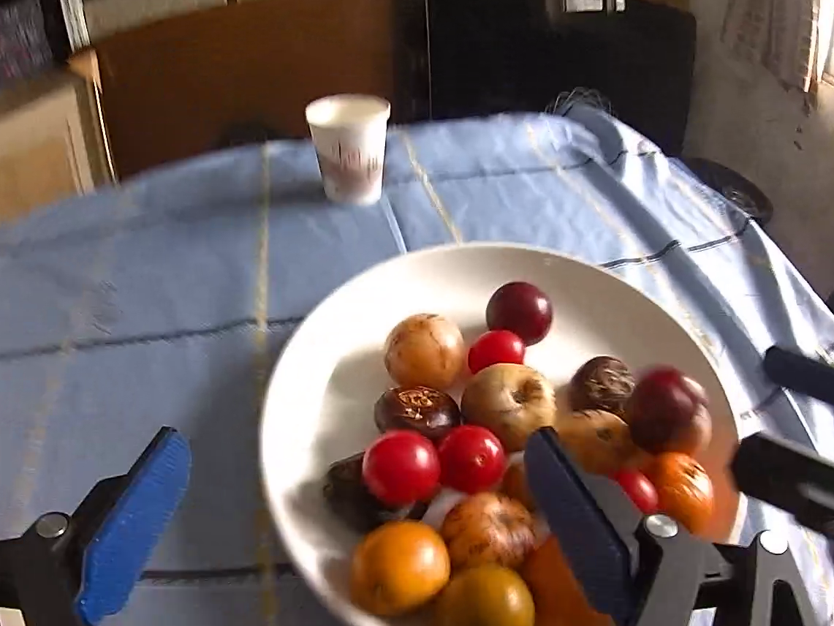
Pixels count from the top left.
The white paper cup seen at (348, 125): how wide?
6.1 cm
